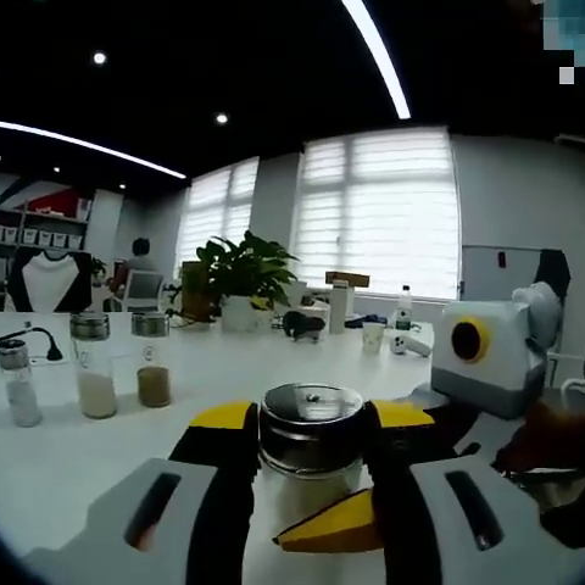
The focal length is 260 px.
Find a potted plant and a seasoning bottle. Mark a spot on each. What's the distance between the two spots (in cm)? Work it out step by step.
Potted plant: at (248, 273), depth ~ 87.0 cm
Seasoning bottle: at (150, 326), depth ~ 26.9 cm
Offset in the image plane ~ 10.5 cm
Depth offset = 87.0 - 26.9 = 60.1 cm
Distance = sqrt(offset in the image plane**2 + depth offset**2) = sqrt(10.5**2 + 60.1**2) = 61.0 cm
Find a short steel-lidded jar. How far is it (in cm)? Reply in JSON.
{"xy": [312, 433], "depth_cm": 8.5}
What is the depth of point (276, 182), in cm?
286.8
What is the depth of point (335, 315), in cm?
106.3
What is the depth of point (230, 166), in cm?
337.7
